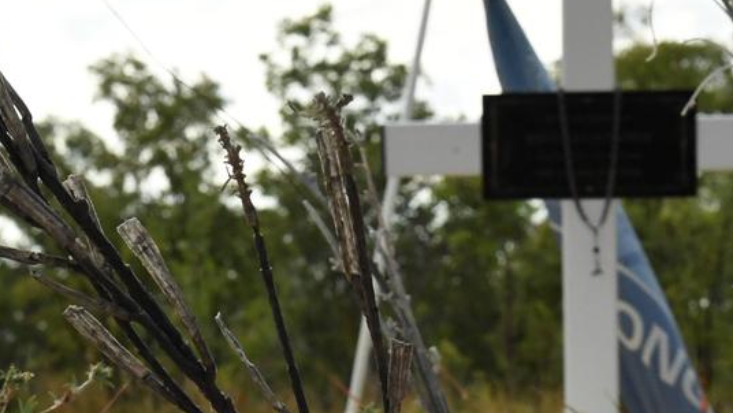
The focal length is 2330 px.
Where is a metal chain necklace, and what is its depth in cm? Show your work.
Pixel: (606, 185)
Opposite edges: (562, 90), (598, 274)
Apparent size = √((598 − 562)² + (274 − 90)²) = 187 px
Actual size ≈ 22.9 cm
Depth = focal length × actual size ÷ apparent size = 2330 × 22.9 ÷ 187 = 285.3 cm
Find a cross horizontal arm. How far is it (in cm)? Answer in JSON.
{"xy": [464, 144], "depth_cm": 301.8}
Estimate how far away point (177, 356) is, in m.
1.355
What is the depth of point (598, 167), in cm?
291.9
